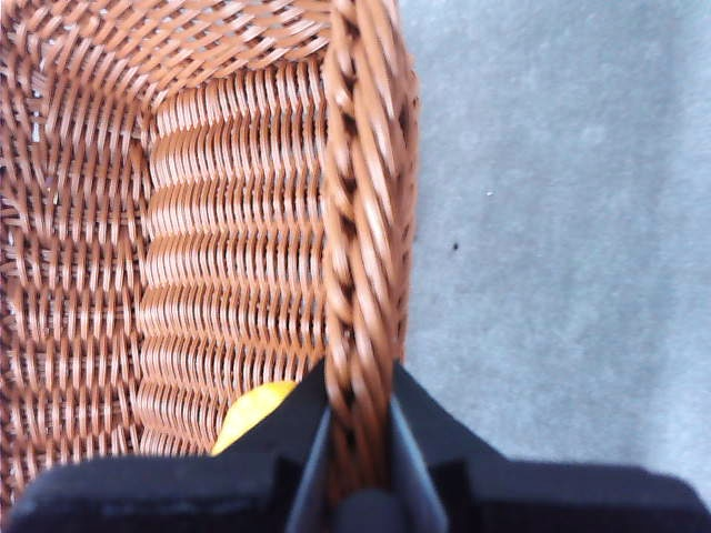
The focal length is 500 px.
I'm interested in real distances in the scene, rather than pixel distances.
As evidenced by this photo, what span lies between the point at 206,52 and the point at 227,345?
5.00 inches

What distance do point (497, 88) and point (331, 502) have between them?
235 millimetres

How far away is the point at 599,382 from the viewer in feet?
0.730

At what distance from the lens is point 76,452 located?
0.243 metres

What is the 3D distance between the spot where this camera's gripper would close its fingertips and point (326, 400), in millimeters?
34

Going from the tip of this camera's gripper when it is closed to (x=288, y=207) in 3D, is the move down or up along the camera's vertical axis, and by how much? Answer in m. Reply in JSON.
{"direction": "up", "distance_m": 0.049}

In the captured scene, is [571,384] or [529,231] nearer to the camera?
[571,384]

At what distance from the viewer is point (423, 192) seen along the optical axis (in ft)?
0.915

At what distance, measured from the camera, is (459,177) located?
0.888ft

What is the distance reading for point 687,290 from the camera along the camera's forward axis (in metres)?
0.214

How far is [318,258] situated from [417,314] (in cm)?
9.3

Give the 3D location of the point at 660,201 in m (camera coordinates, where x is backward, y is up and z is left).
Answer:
(-0.225, 0.028, -0.132)

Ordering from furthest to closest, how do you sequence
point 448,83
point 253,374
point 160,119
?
1. point 448,83
2. point 160,119
3. point 253,374

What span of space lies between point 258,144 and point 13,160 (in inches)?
4.54

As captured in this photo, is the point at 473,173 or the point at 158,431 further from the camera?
the point at 473,173

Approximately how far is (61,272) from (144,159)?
7.0cm

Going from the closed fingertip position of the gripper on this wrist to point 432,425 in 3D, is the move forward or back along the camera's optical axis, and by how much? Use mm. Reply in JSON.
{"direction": "back", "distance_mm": 44}

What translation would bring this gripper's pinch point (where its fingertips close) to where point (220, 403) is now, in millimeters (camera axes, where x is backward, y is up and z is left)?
(-83, -34, 62)

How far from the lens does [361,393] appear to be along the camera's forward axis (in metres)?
0.099

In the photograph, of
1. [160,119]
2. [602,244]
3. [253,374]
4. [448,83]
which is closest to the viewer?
[253,374]

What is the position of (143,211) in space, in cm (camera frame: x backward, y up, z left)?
(-26.2, 2.8, 11.5)

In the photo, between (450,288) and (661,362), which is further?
(450,288)

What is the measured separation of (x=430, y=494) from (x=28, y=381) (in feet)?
0.763

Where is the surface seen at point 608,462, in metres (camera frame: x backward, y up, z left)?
(-0.215, -0.085, -0.104)

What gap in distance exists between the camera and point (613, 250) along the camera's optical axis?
230 millimetres

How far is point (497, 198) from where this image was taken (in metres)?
0.259

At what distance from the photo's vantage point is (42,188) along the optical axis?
23.8cm
